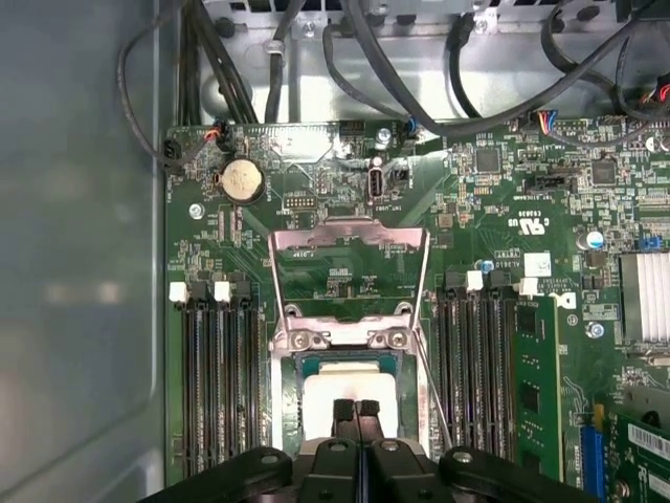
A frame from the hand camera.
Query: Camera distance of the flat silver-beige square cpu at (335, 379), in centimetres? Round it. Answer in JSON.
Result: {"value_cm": 19}
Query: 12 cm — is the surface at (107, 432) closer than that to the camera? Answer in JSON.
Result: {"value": false}
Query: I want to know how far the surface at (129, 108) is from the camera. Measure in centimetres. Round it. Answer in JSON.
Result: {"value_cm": 17}
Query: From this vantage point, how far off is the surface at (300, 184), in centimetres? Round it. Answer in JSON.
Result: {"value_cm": 21}
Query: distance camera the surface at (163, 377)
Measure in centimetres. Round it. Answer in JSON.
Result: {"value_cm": 20}
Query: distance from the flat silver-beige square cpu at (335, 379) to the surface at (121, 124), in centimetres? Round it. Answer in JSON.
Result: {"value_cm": 15}
